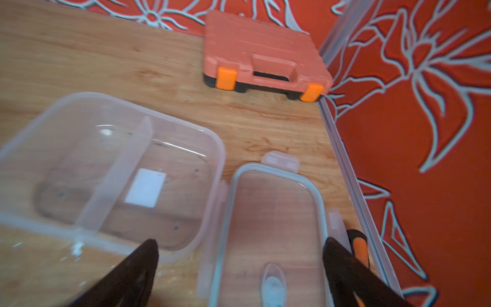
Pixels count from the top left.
left or right the white sticker: left
end effector to the white sticker axial (mm): 119
